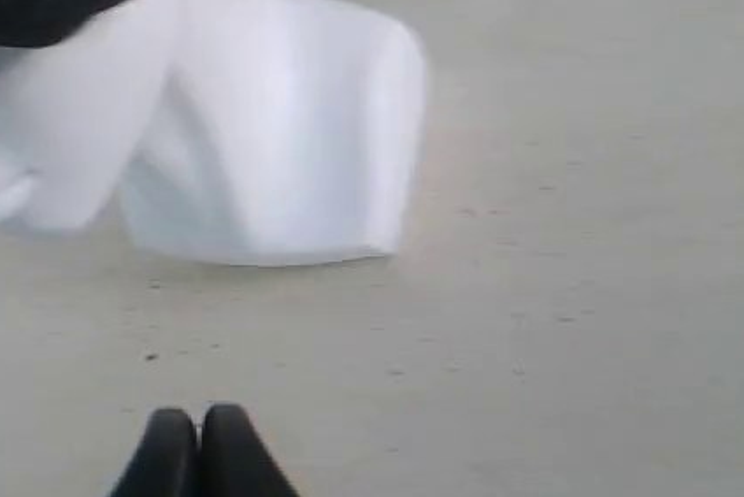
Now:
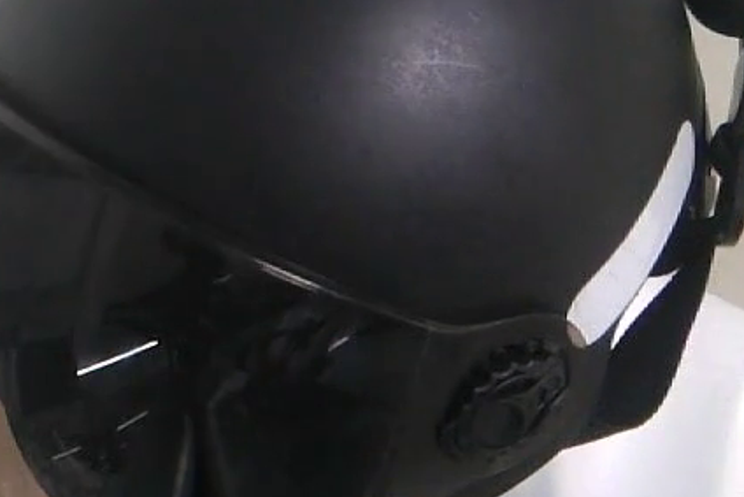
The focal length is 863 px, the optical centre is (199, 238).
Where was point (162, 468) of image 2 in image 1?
on the gripper
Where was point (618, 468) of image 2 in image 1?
[291, 163]
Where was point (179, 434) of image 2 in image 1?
on the gripper
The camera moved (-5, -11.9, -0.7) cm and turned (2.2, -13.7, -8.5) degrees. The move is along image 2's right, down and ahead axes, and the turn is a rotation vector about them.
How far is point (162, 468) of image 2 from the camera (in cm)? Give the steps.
Same point in image 1: it moves with the camera, so can't triangulate
Estimated depth ~ 9.7 cm
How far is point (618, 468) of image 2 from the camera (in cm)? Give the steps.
Same point in image 1: (291, 163)
Lens distortion: small
With the camera's turn undone = (291, 163) rotated by (-2.2, 13.7, 8.5) degrees = (517, 224)
Disparity in y = 224 - 468 = -244 px
Pixels from centre = 224 - 238 = -14 px
Depth = (focal length * move down - pixels from centre * move ahead) / disparity = (863 * (-11.9) - (-14) * (-0.7)) / (-244) = (-10269.7 - 9.8) / (-244) = -10279.5 / (-244) = 42.1 cm
